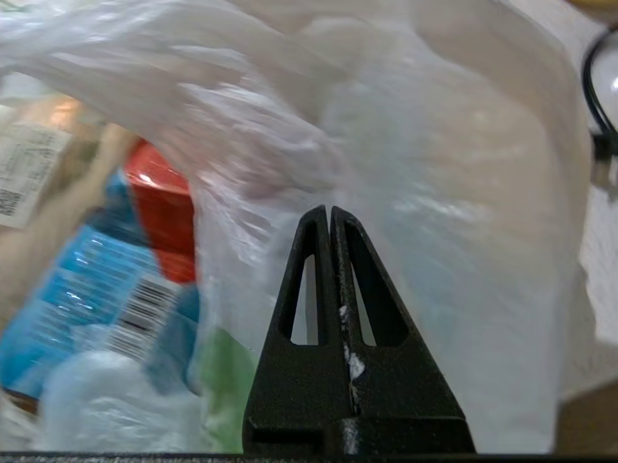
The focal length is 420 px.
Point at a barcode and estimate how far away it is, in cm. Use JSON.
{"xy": [141, 322], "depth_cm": 15.2}
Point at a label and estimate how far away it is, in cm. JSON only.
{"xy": [21, 164], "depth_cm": 23.2}
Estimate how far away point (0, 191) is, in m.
0.225
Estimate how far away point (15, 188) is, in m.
0.227
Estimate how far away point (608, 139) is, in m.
0.275
